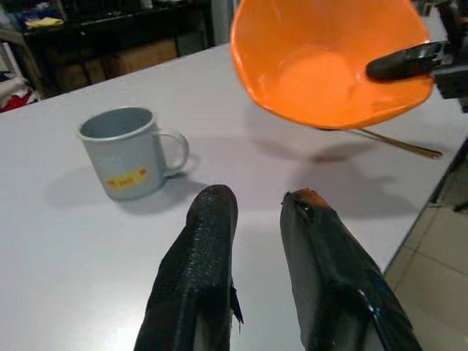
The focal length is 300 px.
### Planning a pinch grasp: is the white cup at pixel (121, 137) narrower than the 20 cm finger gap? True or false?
true

